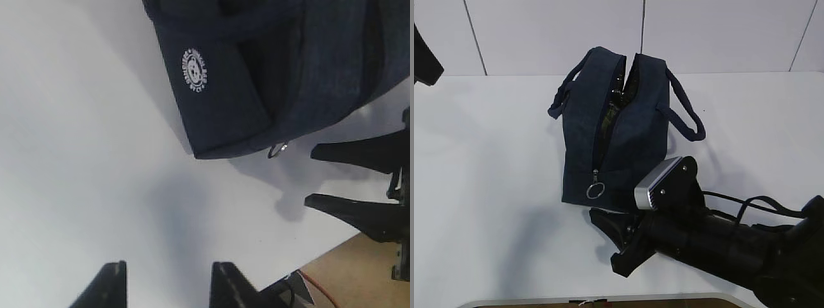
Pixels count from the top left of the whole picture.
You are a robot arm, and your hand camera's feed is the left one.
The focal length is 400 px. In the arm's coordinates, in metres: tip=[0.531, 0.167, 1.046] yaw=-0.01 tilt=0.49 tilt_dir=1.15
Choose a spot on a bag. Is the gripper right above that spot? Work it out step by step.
Bag: pixel (269, 67)
Where the gripper would land: (109, 246)
Error right in the picture ≈ 0.087 m
Error up in the picture ≈ 0.119 m
Picture right, in the arm's axes = (cos(yaw), sin(yaw)) = (cos(-0.01), sin(-0.01)) = (1.000, -0.010)
Picture up, in the arm's axes = (-sin(yaw), cos(yaw)) = (0.010, 1.000)
Move = error right × picture right + error up × picture up = 0.087 × (1.000, -0.010) + 0.119 × (0.010, 1.000) = (0.088, 0.118) m
New position = tip + move = (0.531, 0.167) + (0.088, 0.118) = (0.619, 0.285) m
Length of the move = √(0.088² + 0.118²) = 0.147 m
Lined up (within 0.02 m)? 0.147 ≥ 0.02, so no
